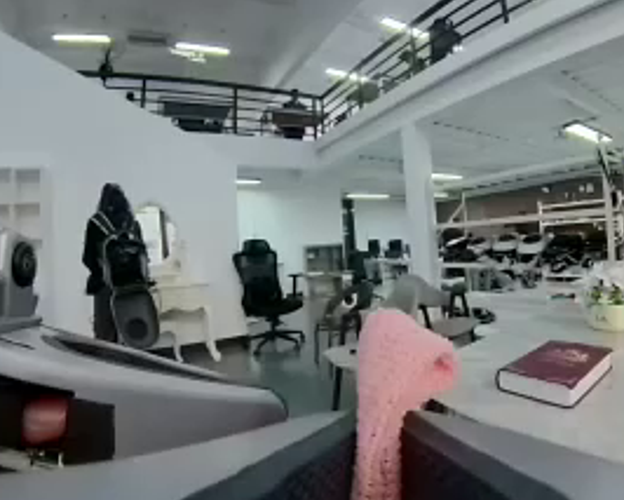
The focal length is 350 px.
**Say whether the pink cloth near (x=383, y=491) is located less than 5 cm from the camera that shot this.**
Nope.

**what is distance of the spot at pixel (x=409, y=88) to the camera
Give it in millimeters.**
It's 3619 mm away.

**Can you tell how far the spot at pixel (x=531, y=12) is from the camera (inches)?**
The depth is 85.6 in.

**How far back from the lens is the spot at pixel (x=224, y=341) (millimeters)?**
The camera is 3762 mm from the spot at pixel (x=224, y=341).

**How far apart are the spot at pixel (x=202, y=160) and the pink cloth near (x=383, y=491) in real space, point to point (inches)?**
The distance is about 161.6 in.

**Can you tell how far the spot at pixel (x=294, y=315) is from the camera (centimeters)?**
Estimated at 424.0 cm.

